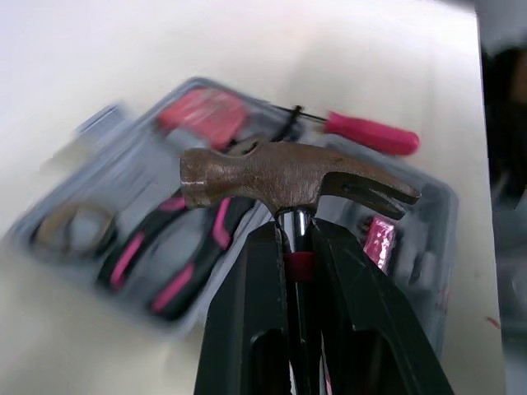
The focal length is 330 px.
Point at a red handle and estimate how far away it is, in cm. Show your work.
Position in the image: (377, 136)
Edges: (326, 122), (417, 147)
Span in pixels = √((417 − 326)² + (147 − 122)²) = 94 px
Real span ≈ 8.4 cm
Distance = focal length × real span ÷ span in pixels = 330 × 8.4 ÷ 94 = 29.5 cm
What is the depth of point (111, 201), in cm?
20.8
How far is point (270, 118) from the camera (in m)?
0.276
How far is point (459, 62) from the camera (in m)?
0.430
